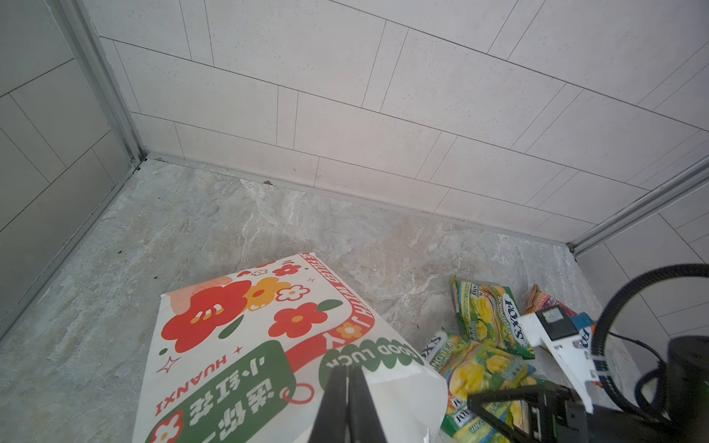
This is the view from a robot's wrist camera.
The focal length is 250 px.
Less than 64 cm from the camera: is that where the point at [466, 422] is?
Yes.
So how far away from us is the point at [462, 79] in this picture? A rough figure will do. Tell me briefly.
The depth at the point at [462, 79] is 43 cm.
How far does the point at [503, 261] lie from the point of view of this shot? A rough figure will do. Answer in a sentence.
The photo places the point at [503, 261] at a depth of 62 cm.
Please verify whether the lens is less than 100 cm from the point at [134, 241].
Yes.
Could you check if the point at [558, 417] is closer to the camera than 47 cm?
Yes.
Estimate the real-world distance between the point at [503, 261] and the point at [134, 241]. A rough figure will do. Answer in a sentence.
In the real scene, the point at [503, 261] and the point at [134, 241] are separated by 78 cm, point to point.
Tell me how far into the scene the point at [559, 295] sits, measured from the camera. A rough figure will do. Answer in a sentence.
The range from the camera to the point at [559, 295] is 60 cm.
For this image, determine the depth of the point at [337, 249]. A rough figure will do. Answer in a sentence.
Along the camera's viewing axis, the point at [337, 249] is 52 cm out.
